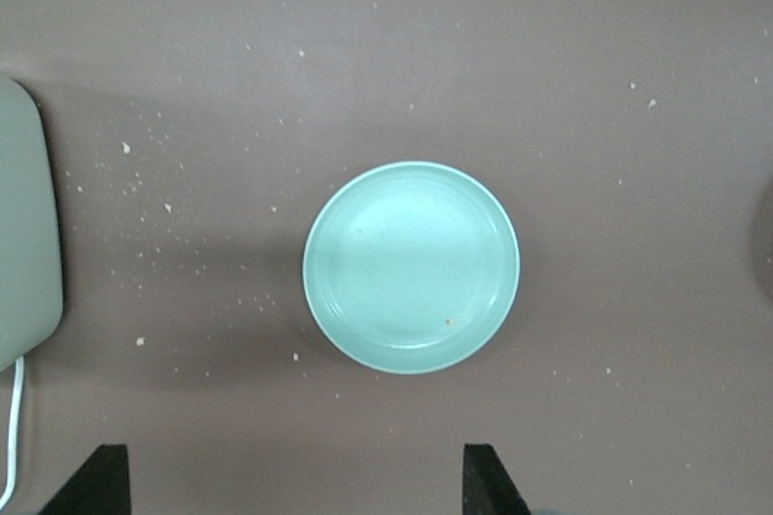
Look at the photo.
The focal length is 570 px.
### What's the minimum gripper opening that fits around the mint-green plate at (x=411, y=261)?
approx. 0.199 metres

